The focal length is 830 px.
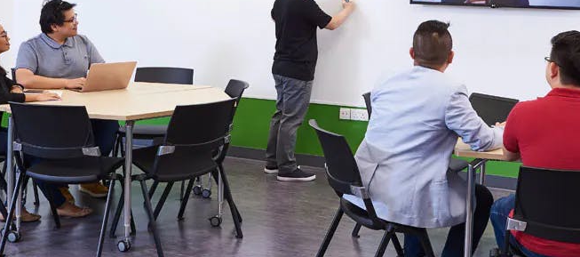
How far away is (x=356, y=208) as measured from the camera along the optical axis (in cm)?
365

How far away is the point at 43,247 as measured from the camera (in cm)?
448

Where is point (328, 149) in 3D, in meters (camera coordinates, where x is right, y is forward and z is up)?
(0.16, 3.57, -0.09)

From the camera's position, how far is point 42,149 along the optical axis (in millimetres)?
4189

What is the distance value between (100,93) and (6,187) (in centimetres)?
73

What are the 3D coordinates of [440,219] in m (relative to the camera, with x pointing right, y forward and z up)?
(0.62, 3.45, -0.37)

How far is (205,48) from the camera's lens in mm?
6843

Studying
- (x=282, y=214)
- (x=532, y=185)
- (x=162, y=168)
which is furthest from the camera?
(x=282, y=214)

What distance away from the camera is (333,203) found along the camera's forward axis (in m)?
5.49

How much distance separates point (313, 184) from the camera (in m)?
6.01

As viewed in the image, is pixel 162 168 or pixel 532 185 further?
pixel 162 168

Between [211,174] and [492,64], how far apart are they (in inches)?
84.5

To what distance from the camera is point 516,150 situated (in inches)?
128

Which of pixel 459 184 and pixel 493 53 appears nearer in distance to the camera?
pixel 459 184

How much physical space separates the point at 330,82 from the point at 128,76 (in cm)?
183

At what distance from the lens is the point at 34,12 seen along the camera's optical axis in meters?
7.35

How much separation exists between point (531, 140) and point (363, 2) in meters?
3.29

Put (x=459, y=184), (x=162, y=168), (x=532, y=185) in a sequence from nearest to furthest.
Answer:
(x=532, y=185) → (x=459, y=184) → (x=162, y=168)

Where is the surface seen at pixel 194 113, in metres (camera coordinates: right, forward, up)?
(-0.47, 4.17, 0.08)

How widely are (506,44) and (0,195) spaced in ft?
11.3

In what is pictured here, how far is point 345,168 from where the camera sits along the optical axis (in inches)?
137

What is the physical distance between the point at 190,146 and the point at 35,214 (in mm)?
1316

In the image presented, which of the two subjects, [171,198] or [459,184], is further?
[171,198]
